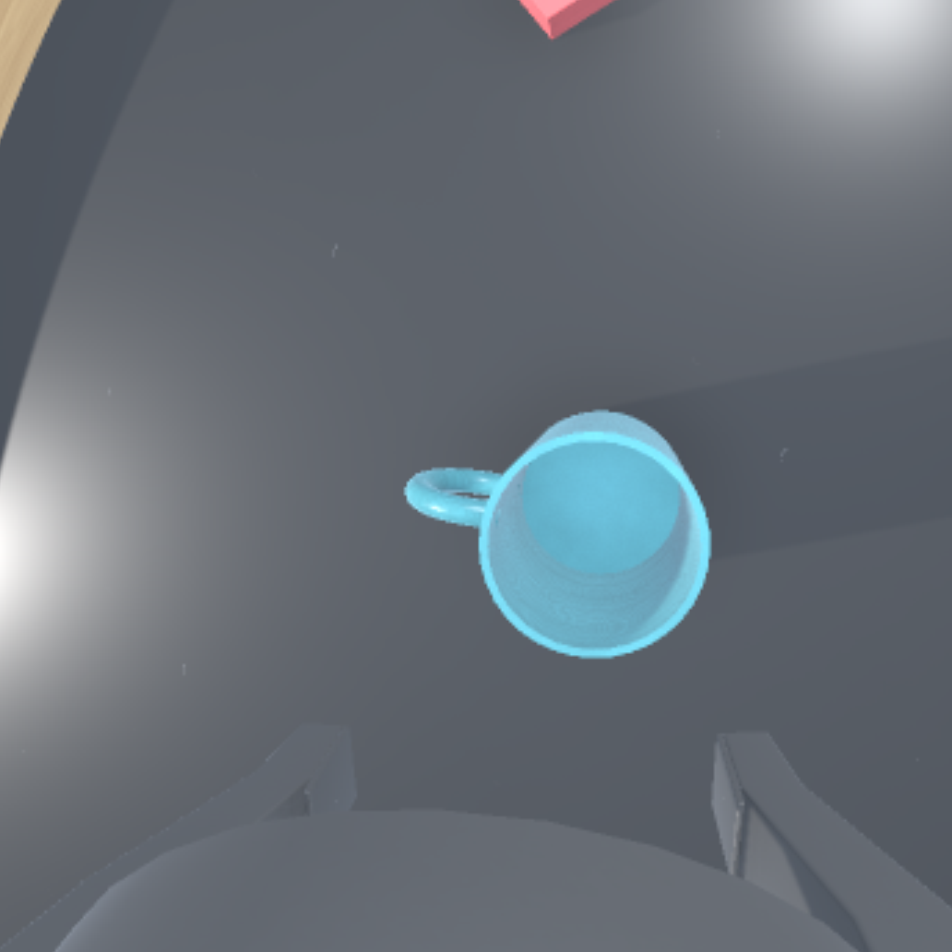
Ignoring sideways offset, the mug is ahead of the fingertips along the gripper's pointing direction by 25 centimetres.
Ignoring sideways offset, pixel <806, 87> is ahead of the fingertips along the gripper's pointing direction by 26 centimetres.
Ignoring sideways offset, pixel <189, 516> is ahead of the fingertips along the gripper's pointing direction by 26 centimetres.
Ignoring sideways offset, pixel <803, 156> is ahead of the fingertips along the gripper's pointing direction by 26 centimetres.
